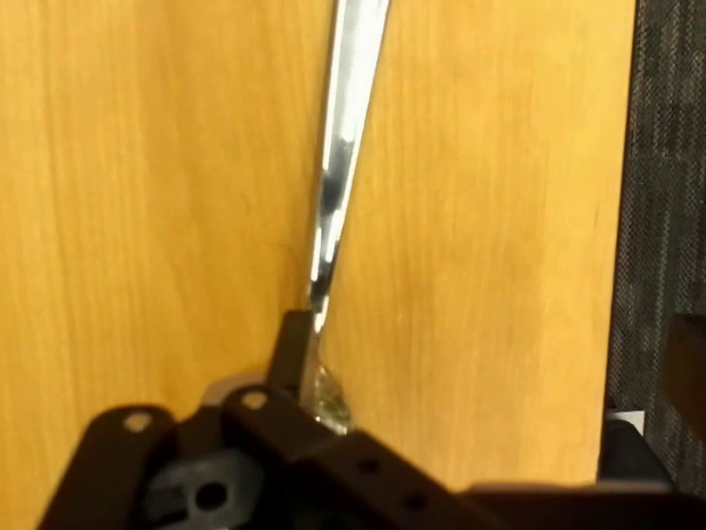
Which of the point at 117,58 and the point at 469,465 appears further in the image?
the point at 469,465

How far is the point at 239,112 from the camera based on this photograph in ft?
0.636

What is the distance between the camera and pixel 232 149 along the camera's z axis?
0.196m

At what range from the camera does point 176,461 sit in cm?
10.7

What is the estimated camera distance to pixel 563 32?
0.199 meters

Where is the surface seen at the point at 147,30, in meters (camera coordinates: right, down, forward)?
(-0.059, -0.068, 0.187)

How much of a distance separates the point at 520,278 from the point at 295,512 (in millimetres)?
137

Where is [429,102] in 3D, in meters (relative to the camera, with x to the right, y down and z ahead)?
(0.024, -0.051, 0.199)

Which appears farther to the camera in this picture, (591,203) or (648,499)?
(591,203)

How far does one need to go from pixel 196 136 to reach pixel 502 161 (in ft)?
0.316

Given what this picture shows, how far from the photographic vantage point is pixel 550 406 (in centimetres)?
22.1

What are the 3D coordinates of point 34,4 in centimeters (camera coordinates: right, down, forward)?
(-8.9, -7.3, 18.2)

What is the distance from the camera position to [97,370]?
0.202m

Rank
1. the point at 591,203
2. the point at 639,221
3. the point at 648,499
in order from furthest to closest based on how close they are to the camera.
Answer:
1. the point at 639,221
2. the point at 591,203
3. the point at 648,499

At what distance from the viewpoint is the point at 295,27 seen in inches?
7.51

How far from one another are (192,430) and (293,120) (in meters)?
0.111

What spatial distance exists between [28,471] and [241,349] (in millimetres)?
77

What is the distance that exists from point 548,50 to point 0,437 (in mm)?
210

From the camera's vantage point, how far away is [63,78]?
187 mm

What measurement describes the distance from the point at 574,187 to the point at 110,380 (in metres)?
0.162

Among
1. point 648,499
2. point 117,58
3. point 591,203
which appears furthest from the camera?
point 591,203

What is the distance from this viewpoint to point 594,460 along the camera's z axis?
22.7 cm
